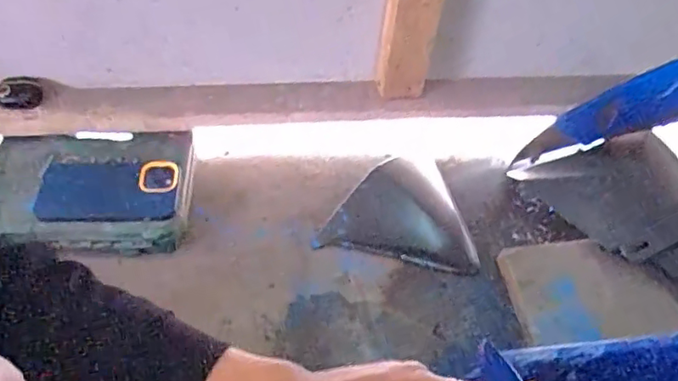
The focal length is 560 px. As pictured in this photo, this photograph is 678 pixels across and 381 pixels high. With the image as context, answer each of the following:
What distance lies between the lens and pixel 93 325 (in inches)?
13.98

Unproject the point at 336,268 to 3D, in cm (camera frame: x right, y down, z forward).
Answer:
(-0.4, 10.0, 71.5)

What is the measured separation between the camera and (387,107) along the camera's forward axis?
2.473ft

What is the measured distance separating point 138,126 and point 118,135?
4.8 centimetres

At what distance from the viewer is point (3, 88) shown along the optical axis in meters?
0.704

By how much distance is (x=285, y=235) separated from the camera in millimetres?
750

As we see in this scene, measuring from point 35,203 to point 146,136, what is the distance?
0.524ft

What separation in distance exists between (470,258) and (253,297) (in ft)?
0.924

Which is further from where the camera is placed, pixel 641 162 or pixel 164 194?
pixel 641 162

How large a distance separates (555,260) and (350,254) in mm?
266

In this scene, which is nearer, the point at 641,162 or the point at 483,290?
the point at 483,290

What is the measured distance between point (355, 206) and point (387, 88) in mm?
164

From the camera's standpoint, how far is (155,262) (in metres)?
0.714

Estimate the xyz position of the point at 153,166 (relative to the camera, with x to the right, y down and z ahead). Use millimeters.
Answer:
(-241, -31, 723)

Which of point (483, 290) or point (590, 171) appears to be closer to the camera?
point (483, 290)

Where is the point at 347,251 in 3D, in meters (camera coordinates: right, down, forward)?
(0.012, 0.079, 0.728)

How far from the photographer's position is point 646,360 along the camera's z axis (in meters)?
0.448

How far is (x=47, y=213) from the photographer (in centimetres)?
68.2

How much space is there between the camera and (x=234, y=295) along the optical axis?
2.287 ft

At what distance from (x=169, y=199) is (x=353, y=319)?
275 mm

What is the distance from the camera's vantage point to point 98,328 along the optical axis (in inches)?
14.01
